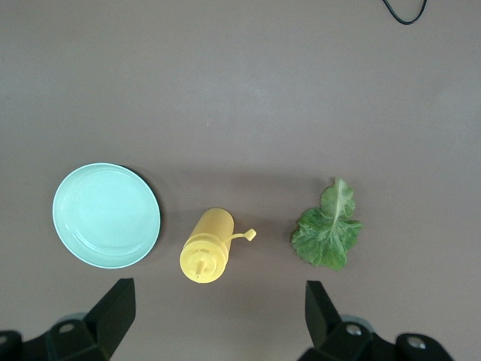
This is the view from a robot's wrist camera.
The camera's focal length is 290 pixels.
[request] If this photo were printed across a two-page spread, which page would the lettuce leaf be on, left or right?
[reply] right
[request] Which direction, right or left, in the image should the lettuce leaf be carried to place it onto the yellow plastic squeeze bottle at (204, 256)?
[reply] left
